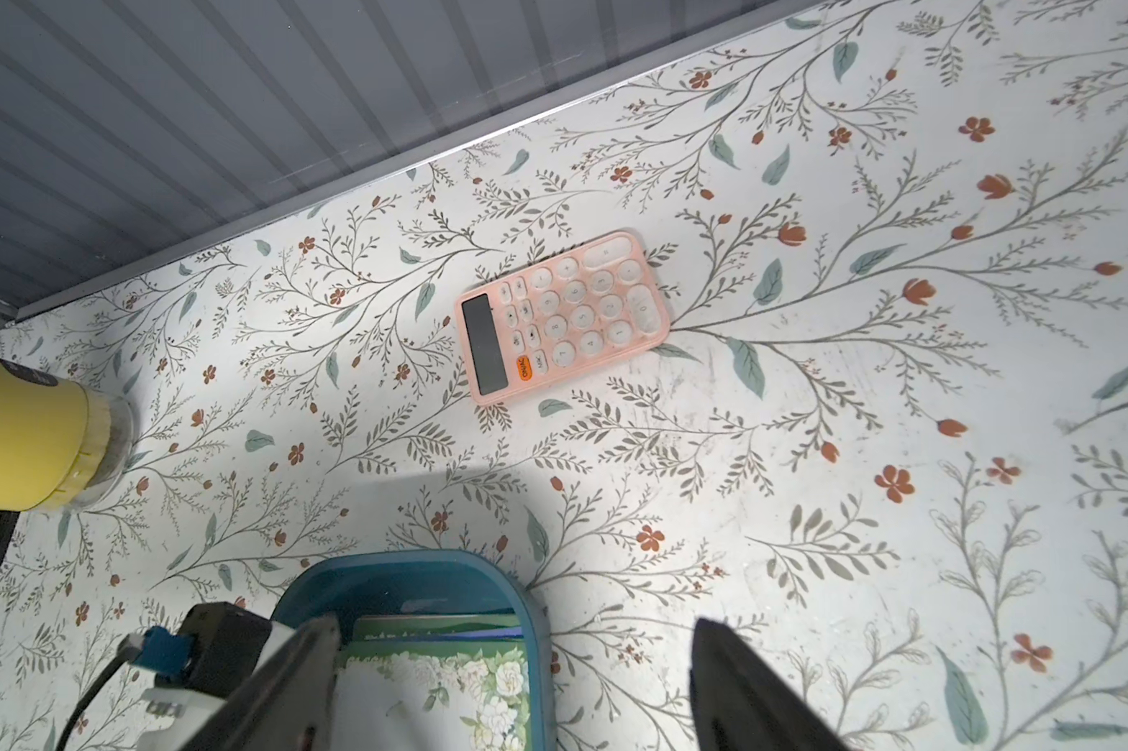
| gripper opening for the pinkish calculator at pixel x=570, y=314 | 9 centimeters. |
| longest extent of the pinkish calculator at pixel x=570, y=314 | 14 centimeters. |
